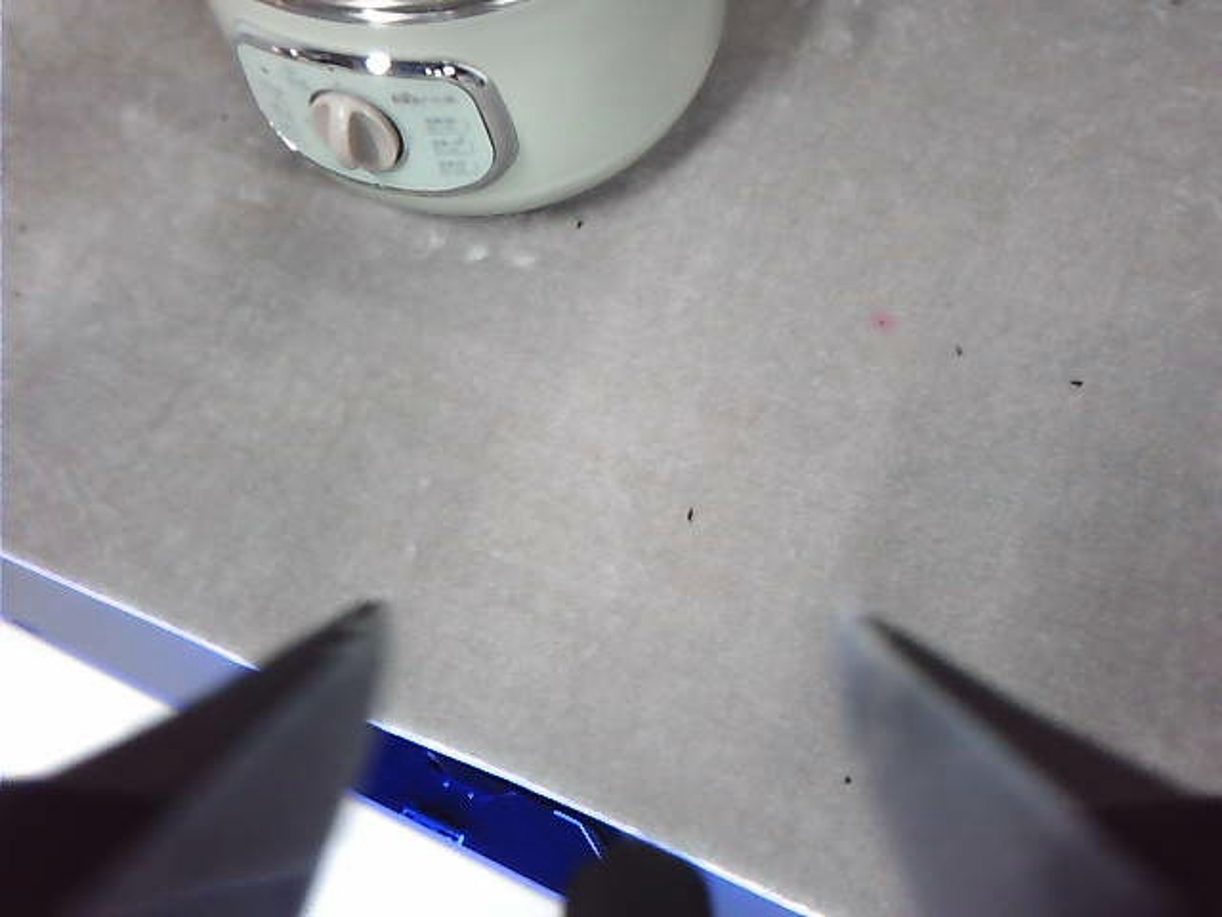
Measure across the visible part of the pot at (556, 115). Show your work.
Real size: about 19.5 cm
Edges: (258, 107), (686, 107)
Size in the image = 686 - 258 = 428 px
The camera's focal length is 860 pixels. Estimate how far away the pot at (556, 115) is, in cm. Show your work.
Distance = focal length * real size / size in the image = 860 * 19.5 / 428 = 39.2 cm
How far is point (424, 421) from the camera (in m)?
0.41
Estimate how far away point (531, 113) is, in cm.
36.4
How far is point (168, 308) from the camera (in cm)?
43.6
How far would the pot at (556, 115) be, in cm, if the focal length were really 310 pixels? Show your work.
Distance = focal length * real size / size in the image = 310 * 19.5 / 428 = 14.1 cm
